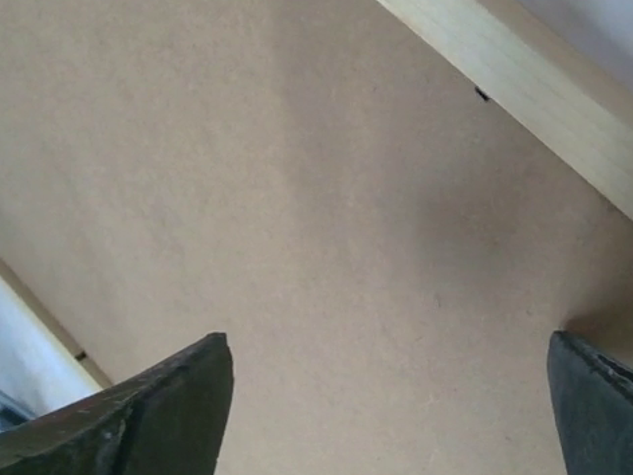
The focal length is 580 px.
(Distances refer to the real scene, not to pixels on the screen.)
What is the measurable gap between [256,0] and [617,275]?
12.5cm

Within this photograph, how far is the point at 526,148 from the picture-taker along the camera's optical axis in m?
0.135

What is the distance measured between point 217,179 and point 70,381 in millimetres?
304

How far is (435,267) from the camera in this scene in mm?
169

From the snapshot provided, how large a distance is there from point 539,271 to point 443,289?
3.3cm

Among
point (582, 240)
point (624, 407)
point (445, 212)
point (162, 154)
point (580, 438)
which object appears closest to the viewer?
point (624, 407)

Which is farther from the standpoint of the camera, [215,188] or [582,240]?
[215,188]

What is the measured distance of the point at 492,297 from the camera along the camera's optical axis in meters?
0.159

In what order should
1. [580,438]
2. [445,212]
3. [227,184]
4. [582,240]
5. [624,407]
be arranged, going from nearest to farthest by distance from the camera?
[624,407], [580,438], [582,240], [445,212], [227,184]

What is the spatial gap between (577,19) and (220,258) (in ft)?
0.539

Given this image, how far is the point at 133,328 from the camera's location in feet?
1.081

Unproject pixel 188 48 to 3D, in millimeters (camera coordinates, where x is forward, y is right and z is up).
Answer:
(203, -41, 62)

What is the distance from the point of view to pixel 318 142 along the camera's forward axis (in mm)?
180

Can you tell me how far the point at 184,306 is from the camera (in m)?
0.281

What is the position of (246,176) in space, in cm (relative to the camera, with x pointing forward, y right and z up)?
(21.0, -2.4, 2.1)

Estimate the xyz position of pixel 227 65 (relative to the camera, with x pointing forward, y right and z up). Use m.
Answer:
(0.194, -0.027, 0.055)

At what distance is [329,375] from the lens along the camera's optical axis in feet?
0.747

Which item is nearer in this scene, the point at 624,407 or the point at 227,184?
the point at 624,407

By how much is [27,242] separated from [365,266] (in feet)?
0.867

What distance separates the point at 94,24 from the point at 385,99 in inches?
5.20

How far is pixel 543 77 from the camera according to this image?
0.126 meters

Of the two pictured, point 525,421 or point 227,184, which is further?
point 227,184

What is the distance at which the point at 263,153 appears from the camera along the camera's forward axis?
19.9cm
